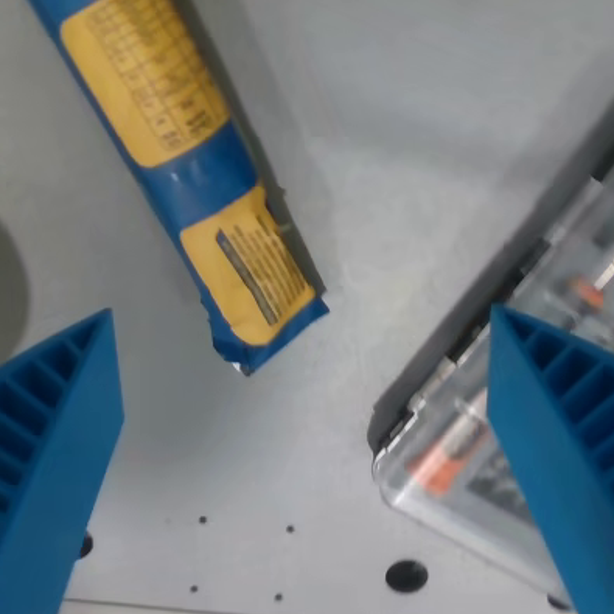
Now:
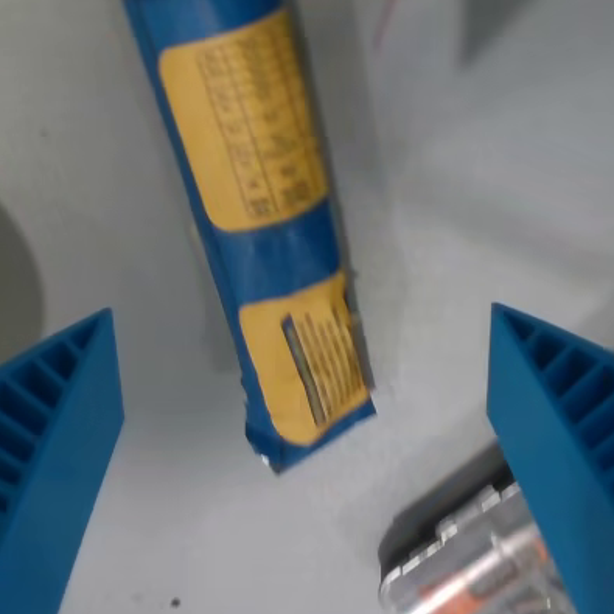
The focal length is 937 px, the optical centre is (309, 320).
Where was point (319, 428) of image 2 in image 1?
[273, 327]
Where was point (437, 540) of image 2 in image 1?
[411, 415]
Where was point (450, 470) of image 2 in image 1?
[411, 353]
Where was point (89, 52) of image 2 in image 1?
[11, 43]
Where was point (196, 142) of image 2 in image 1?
[106, 95]
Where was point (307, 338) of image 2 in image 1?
[241, 247]
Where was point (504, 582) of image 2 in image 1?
[475, 438]
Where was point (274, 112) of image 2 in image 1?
[162, 55]
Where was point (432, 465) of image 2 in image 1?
[394, 351]
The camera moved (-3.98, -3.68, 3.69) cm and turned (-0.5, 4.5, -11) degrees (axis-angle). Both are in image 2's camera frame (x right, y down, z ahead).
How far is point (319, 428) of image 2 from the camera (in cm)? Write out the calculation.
Match in image 1: (273, 327)
Lens distortion: small
Without the rotation = (273, 327) rotated by (0.5, -4.5, 11) degrees = (199, 305)
Parallax in y = 305 - 428 = -123 px
Pixels from centre = 305 - 320 = -15 px
Depth = (focal length × move down - pixels from centre × move ahead) / parallax = (937 × (-3.68) - (-15) × 3.69) / (-123) = (-3448.16 - (-55.35)) / (-123) = -3392.81 / (-123) = 27.6 cm
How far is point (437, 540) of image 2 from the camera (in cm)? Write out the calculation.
Match in image 1: (411, 415)
Lens distortion: small
Without the rotation = (411, 415) rotated by (0.5, -4.5, 11) degrees = (318, 417)
Parallax in y = 417 - 540 = -123 px
Pixels from centre = 417 - 320 = 97 px
Depth = (focal length × move down - pixels from centre × move ahead) / parallax = (937 × (-3.68) - 97 × 3.69) / (-123) = (-3448.16 - 357.93) / (-123) = -3806.09 / (-123) = 30.9 cm
